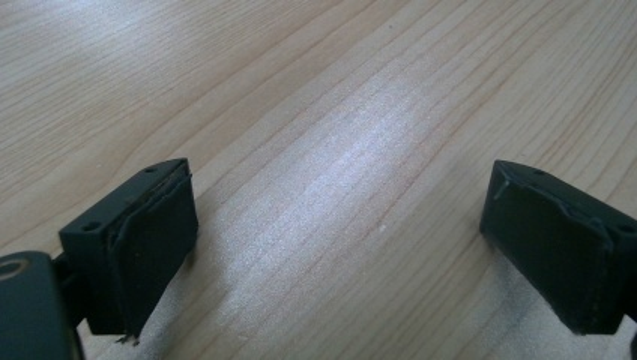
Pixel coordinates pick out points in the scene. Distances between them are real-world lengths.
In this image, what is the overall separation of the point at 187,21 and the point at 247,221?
92mm

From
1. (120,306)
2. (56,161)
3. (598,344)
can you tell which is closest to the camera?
(120,306)

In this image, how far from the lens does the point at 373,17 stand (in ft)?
0.457

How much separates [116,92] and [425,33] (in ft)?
0.409

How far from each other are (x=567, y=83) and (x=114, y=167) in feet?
0.561

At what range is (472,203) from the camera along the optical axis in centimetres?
10.7

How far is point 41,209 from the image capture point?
0.103 m

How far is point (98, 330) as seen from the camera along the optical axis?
6.3 cm

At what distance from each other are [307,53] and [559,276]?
4.32 inches

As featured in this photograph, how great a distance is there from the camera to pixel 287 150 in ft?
0.370

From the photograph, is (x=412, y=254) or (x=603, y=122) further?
(x=603, y=122)

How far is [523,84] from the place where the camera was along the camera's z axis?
0.417ft

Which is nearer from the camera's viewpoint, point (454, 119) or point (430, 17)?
point (454, 119)

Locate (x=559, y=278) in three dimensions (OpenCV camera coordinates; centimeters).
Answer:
(4.7, 1.9, 6.3)

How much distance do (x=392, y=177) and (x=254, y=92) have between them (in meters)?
0.060

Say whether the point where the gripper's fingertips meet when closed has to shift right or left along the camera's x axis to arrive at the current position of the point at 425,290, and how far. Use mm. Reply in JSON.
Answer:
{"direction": "right", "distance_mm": 22}

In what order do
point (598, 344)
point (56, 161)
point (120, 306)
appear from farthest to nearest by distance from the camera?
point (56, 161)
point (598, 344)
point (120, 306)

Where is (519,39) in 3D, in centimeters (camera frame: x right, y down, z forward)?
(8.5, -5.9, 13.7)

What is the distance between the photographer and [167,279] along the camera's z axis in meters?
0.077

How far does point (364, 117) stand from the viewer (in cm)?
11.9

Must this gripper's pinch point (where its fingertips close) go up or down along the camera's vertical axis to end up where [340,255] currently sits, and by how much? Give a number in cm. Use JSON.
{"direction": "down", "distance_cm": 2.1}

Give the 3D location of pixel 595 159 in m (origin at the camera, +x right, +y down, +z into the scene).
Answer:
(0.098, -0.007, 0.115)

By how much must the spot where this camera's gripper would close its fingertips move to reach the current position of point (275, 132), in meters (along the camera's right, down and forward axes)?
(-0.025, -0.019, 0.004)

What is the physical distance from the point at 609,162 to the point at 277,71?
125 mm

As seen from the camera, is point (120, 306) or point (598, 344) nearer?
point (120, 306)

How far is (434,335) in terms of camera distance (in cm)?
9.1

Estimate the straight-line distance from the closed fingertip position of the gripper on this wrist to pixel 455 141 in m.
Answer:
0.042
